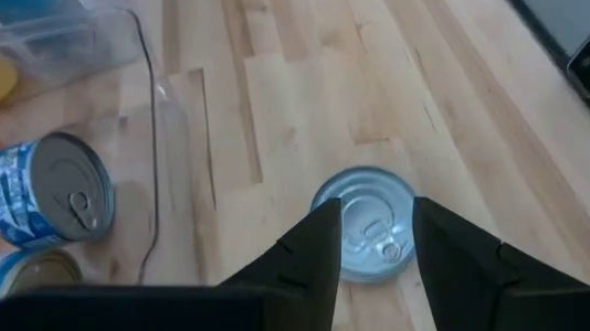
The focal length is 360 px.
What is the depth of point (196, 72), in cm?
38.6
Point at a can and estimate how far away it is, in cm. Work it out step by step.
Position in the image: (52, 198)
Endpoints: (40, 139), (58, 245)
Size in pixels = √((58 − 40)² + (245 − 139)²) = 108 px
True size ≈ 7.4 cm
Depth = focal length × true size / size in pixels = 360 × 7.4 / 108 = 24.7 cm
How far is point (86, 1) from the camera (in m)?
0.452
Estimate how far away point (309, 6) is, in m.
0.434
